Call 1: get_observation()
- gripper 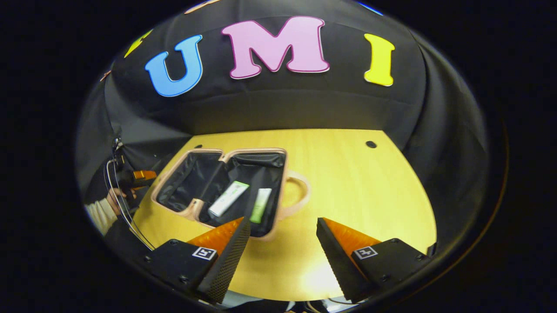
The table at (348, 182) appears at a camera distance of 40.4 cm.
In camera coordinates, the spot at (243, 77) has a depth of 41.7 cm.
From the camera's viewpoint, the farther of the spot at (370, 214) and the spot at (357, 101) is the spot at (357, 101).
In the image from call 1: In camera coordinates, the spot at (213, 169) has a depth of 41.1 cm.
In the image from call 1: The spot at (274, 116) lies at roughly 58.9 cm from the camera.
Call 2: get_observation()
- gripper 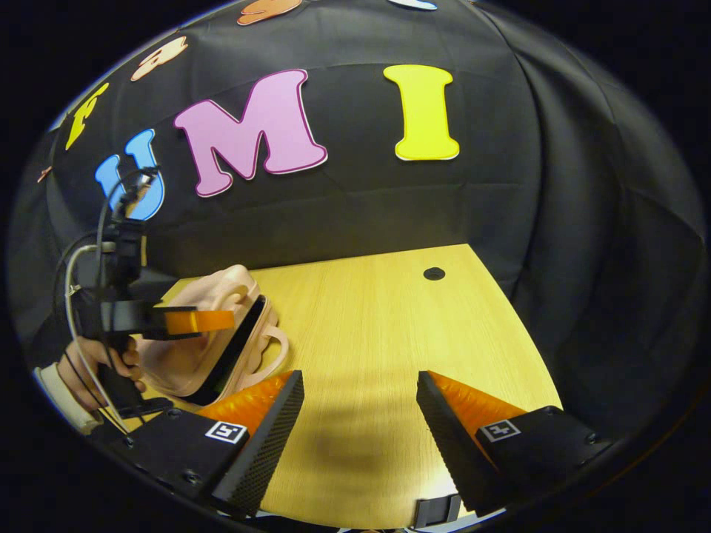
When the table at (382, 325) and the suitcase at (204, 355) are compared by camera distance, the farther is the table.
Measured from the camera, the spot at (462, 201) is 57.7 cm away.
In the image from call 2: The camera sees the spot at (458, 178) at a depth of 53.7 cm.
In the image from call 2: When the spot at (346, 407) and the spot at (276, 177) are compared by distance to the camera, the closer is the spot at (346, 407).
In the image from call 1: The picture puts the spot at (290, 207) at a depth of 30.9 cm.
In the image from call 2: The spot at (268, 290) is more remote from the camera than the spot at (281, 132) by 21.4 cm.
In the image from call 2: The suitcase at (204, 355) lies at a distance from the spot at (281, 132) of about 51.4 cm.
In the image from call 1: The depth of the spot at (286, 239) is 28.7 cm.
